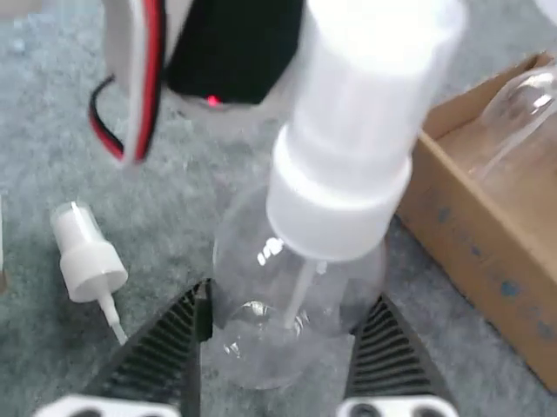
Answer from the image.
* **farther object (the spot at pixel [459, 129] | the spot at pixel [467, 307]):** The spot at pixel [459, 129].
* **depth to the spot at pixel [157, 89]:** 0.077m.
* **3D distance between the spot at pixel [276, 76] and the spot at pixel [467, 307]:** 0.180m.
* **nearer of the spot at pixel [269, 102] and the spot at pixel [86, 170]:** The spot at pixel [269, 102].
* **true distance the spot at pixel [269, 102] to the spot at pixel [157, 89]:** 0.031m.
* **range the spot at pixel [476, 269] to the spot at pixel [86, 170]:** 0.207m.
